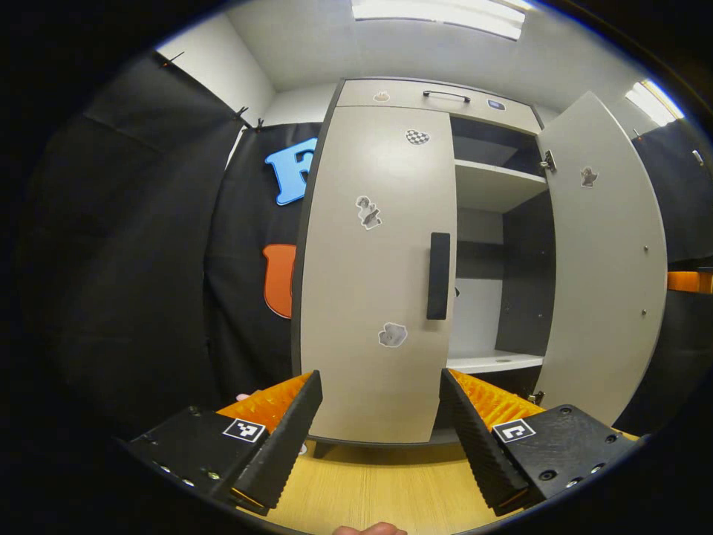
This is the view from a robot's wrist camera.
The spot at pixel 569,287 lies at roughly 31.8 centimeters from the camera.
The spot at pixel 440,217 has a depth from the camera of 37.1 centimeters.
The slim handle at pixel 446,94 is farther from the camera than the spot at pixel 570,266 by 7.3 centimeters.
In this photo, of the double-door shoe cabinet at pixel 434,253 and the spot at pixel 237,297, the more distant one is the spot at pixel 237,297.
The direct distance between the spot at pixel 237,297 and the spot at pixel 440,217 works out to 76.5 centimeters.
